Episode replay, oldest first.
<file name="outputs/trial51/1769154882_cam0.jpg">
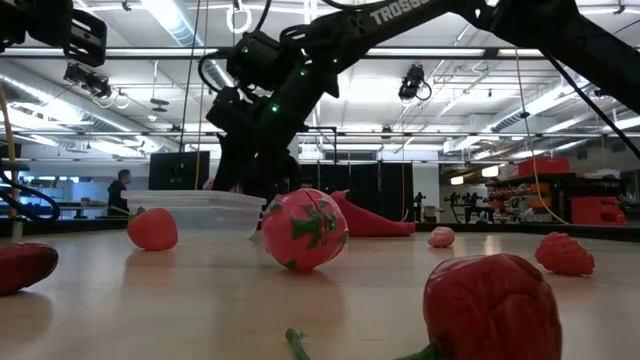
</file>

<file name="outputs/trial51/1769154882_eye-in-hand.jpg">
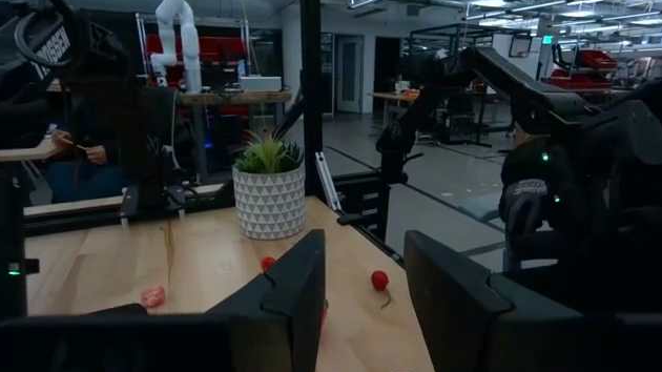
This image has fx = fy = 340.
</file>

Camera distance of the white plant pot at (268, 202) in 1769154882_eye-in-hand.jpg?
0.60 metres
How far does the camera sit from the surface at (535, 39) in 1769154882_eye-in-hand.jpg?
4.68 metres
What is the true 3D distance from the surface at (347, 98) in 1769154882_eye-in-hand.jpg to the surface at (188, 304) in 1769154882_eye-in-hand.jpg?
5.50 metres
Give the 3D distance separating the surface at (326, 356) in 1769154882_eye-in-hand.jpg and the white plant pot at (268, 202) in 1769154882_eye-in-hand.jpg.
0.30 metres
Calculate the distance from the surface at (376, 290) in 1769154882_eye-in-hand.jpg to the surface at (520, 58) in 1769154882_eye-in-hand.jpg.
5.25 metres
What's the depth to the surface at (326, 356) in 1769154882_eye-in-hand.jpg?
0.37 metres
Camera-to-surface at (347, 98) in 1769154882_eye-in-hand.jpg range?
5.69 metres
